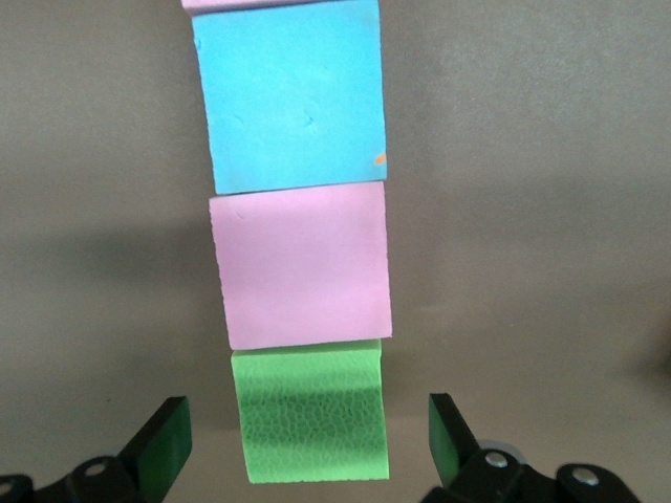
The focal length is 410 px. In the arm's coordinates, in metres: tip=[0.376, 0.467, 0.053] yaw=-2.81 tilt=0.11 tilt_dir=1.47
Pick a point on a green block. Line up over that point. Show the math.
Green block: pixel (308, 398)
Spot straight below the gripper: (311, 400)
Gap right in the picture ≈ -0.001 m
Gap up in the picture ≈ 0.001 m
Picture right, in the arm's axes = (cos(yaw), sin(yaw)) = (cos(-2.81), sin(-2.81)) = (-0.946, -0.326)
Picture up, in the arm's axes = (-sin(yaw), cos(yaw)) = (0.326, -0.946)
Move = gap right * picture right + gap up * picture up = -0.001 * (-0.946, -0.326) + 0.001 * (0.326, -0.946) = (0.001, -0.001) m
Target = tip + move = (0.376, 0.467) + (0.001, -0.001) = (0.377, 0.466) m
Distance to move = sqrt(0.001^2 + (-0.001)^2) = 0.001 m
Lined up already (within 0.02 m)? 0.001 < 0.02, so yes
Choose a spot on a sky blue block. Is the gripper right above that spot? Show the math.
Sky blue block: pixel (291, 73)
Spot straight below the gripper: (311, 400)
Gap right in the picture ≈ -0.003 m
Gap up in the picture ≈ 0.123 m
Picture right, in the arm's axes = (cos(yaw), sin(yaw)) = (cos(-2.81), sin(-2.81)) = (-0.946, -0.326)
Picture up, in the arm's axes = (-sin(yaw), cos(yaw)) = (0.326, -0.946)
Move = gap right * picture right + gap up * picture up = -0.003 * (-0.946, -0.326) + 0.123 * (0.326, -0.946) = (0.043, -0.115) m
Target = tip + move = (0.376, 0.467) + (0.043, -0.115) = (0.419, 0.352) m
Distance to move = sqrt(0.043^2 + (-0.115)^2) = 0.123 m
Lined up (within 0.02 m)? 0.123 >= 0.02, so no
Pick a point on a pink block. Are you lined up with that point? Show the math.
Pink block: pixel (301, 252)
Spot straight below the gripper: (311, 400)
Gap right in the picture ≈ -0.002 m
Gap up in the picture ≈ 0.063 m
Picture right, in the arm's axes = (cos(yaw), sin(yaw)) = (cos(-2.81), sin(-2.81)) = (-0.946, -0.326)
Picture up, in the arm's axes = (-sin(yaw), cos(yaw)) = (0.326, -0.946)
Move = gap right * picture right + gap up * picture up = -0.002 * (-0.946, -0.326) + 0.063 * (0.326, -0.946) = (0.022, -0.059) m
Target = tip + move = (0.376, 0.467) + (0.022, -0.059) = (0.398, 0.408) m
Distance to move = sqrt(0.022^2 + (-0.059)^2) = 0.063 m
Lined up (within 0.02 m)? 0.063 >= 0.02, so no
